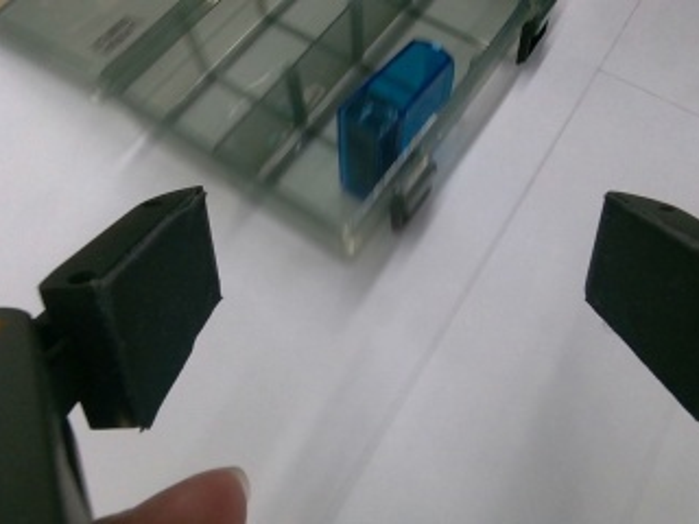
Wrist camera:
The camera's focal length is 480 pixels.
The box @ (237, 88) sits 24.6 cm from the camera.
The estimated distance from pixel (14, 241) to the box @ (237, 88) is 12.7 cm.
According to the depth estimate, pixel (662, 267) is 7.9 cm from the camera.
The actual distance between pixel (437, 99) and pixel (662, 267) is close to 13.3 cm.
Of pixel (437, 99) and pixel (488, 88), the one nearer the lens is pixel (437, 99).
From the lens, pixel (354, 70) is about 24.7 cm away.
